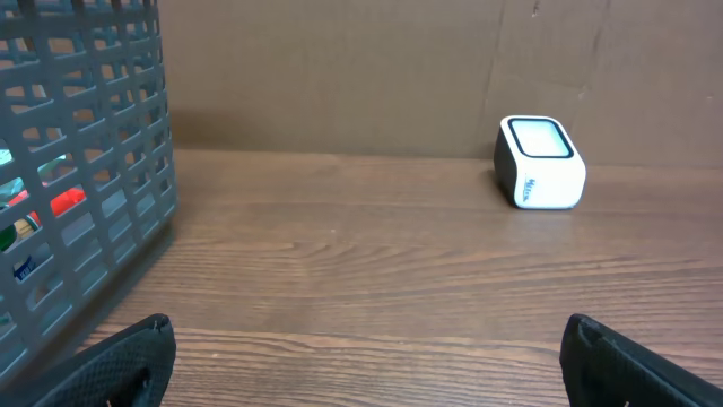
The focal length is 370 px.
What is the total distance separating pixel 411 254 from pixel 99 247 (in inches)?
11.04

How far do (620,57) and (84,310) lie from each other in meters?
0.714

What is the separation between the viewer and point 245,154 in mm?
618

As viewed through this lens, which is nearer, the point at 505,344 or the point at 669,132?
the point at 505,344

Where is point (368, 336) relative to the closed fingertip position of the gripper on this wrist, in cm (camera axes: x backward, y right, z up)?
(-20.8, 0.6, -7.5)

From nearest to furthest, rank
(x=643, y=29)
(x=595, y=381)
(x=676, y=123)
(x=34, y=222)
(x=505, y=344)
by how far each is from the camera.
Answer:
(x=595, y=381) < (x=34, y=222) < (x=505, y=344) < (x=643, y=29) < (x=676, y=123)

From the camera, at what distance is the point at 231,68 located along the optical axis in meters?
0.582

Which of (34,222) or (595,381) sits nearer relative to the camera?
(595,381)

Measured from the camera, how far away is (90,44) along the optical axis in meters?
0.239

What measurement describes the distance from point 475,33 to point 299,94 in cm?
28.2

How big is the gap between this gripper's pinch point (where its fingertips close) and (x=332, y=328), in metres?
0.226

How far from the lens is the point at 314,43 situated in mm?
555

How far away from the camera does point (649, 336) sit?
0.308 meters

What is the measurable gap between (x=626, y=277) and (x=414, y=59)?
39.7cm

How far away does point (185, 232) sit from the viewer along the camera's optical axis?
42.0cm

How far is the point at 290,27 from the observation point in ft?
1.795

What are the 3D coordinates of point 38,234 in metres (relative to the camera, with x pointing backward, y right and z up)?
(-0.222, -0.198, -0.018)

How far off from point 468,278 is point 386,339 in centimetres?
11.4

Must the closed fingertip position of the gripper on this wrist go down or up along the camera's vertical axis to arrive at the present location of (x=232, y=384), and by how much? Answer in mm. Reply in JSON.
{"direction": "down", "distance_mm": 96}

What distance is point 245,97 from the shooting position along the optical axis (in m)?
0.604

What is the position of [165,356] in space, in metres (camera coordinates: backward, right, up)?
(-0.092, -0.050, -0.038)

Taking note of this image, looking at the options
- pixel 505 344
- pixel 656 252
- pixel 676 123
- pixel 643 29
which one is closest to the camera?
pixel 505 344

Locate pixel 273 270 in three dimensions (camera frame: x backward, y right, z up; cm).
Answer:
(-36.9, -8.9, -6.6)

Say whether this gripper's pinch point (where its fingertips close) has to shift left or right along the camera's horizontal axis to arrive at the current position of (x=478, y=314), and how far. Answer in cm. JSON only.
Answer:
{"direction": "right", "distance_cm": 10.4}

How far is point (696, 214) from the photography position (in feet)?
1.577

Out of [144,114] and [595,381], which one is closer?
[595,381]

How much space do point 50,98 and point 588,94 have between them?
64.7cm
